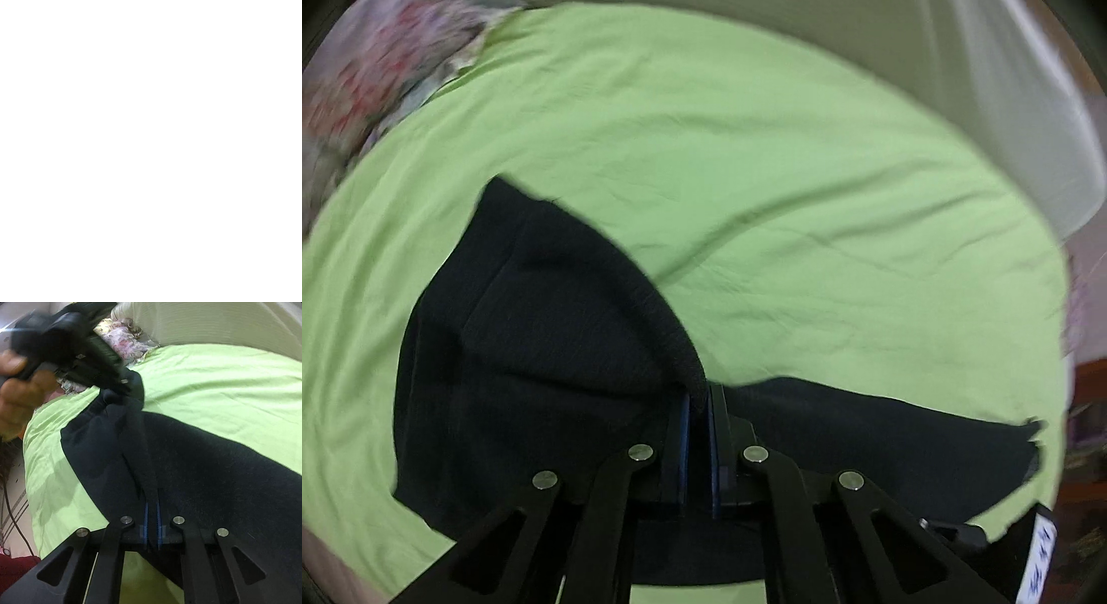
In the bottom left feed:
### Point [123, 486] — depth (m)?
about 0.153 m

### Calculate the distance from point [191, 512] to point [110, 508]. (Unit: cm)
about 8.5 cm

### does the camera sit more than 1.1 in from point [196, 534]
yes

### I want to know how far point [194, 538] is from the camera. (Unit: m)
about 0.059 m

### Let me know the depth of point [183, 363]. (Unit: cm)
about 30.9 cm

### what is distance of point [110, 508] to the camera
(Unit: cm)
about 14.3 cm

